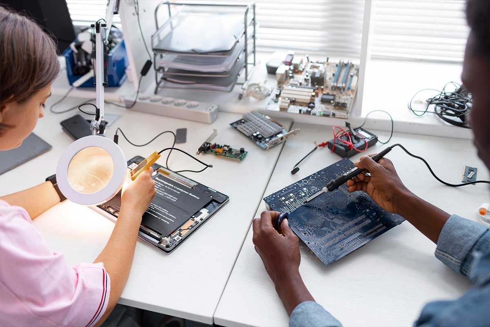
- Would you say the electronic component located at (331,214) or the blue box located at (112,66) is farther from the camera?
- The blue box.
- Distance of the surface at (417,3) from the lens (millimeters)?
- Around 1750 millimeters.
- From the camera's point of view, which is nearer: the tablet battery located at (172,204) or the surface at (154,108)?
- The tablet battery located at (172,204).
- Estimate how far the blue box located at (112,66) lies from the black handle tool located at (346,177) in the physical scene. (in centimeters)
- Around 83.9 centimeters.
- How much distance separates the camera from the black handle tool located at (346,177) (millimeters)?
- Around 1281 millimeters.
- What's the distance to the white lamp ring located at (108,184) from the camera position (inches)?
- Around 47.3 inches.
